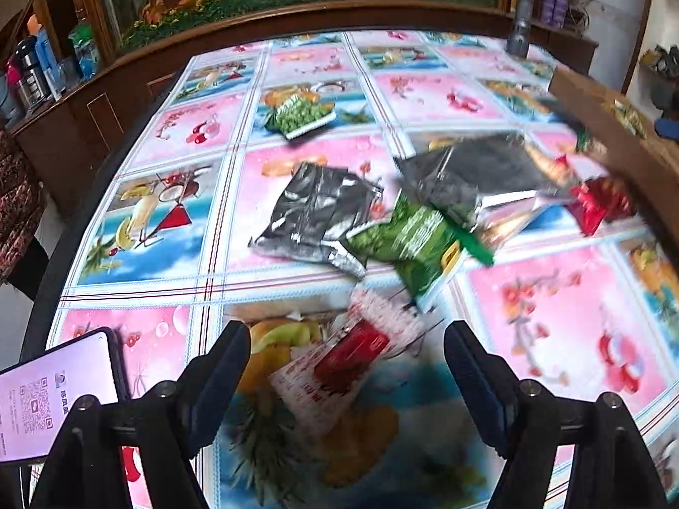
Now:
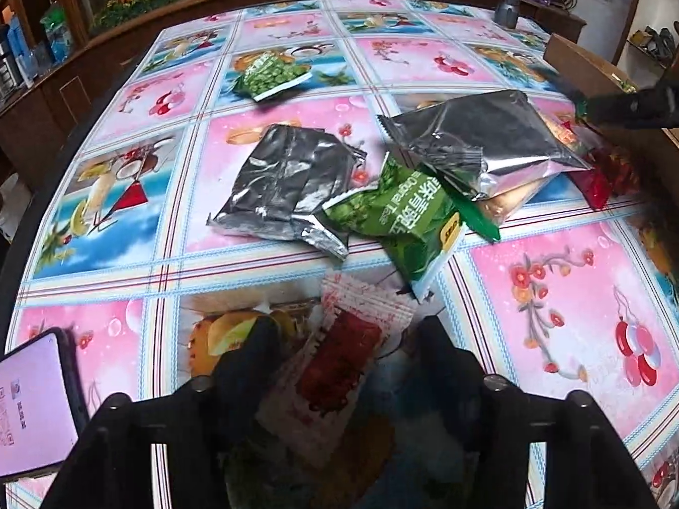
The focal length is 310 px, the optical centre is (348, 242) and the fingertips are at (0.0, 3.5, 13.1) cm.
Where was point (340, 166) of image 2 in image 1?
[361, 201]
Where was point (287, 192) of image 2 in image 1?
[317, 223]
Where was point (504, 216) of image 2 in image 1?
[498, 243]
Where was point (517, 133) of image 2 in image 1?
[510, 172]
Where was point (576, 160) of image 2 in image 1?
[564, 194]
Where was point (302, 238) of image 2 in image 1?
[329, 260]
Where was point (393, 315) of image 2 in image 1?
[404, 324]
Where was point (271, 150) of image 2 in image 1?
[303, 186]
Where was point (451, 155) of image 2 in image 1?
[452, 193]
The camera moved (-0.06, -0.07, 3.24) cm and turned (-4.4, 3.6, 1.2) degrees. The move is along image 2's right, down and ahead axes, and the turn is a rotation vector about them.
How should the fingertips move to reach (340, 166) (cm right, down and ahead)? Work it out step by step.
Match in image 1: (361, 201)
Lens distortion: too large to triangulate
Depth ~ 15.1 cm
Right of the camera = (x - centre x) * depth / focal length = (340 - 348) * 15.1 / 310 = -0.4 cm
Down from the camera = (y - centre y) * depth / focal length = (166 - 242) * 15.1 / 310 = -3.7 cm
From the fingertips = (right, down, depth) - fingertips = (-0.4, -3.7, 15.1) - (0.0, 3.5, 13.1) = (-0.4, -7.2, 2.0) cm
Would the fingertips close on that exact spot? no
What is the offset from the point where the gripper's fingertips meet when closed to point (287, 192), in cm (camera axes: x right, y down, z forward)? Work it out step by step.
Match in image 1: (317, 223)
Lens distortion: small
With the camera's turn undone = (317, 223) rotated by (4.4, -3.6, -1.2) degrees = (296, 200)
Disparity in x = 296 - 287 = 9 px, too small to triangulate
Depth ~ 14.2 cm
Right of the camera = (x - centre x) * depth / focal length = (287 - 348) * 14.2 / 310 = -2.8 cm
Down from the camera = (y - centre y) * depth / focal length = (192 - 242) * 14.2 / 310 = -2.3 cm
From the fingertips = (right, down, depth) - fingertips = (-2.8, -2.3, 14.2) - (0.0, 3.5, 13.1) = (-2.8, -5.8, 1.1) cm
Would the fingertips close on that exact spot? no
